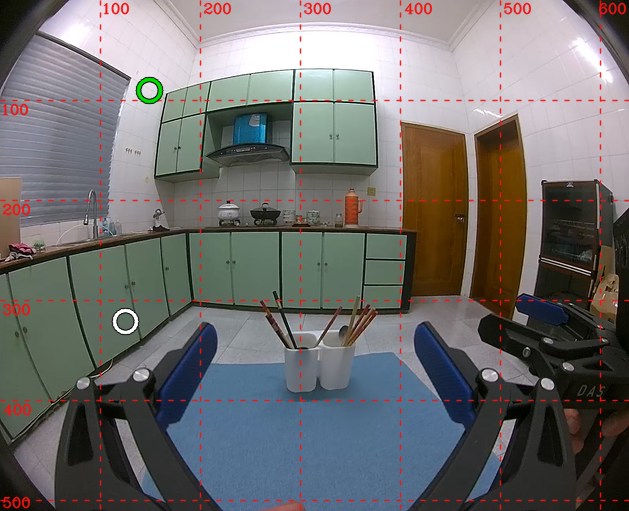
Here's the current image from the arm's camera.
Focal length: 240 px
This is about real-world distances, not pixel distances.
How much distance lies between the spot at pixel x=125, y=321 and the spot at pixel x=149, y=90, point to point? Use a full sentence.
In the real scene, the spot at pixel x=125, y=321 and the spot at pixel x=149, y=90 are separated by 2.3 m, point to point.
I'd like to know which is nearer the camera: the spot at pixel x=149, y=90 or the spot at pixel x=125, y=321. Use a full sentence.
Looking at the spot at pixel x=149, y=90 and the spot at pixel x=125, y=321, the camera sits closer to the spot at pixel x=125, y=321.
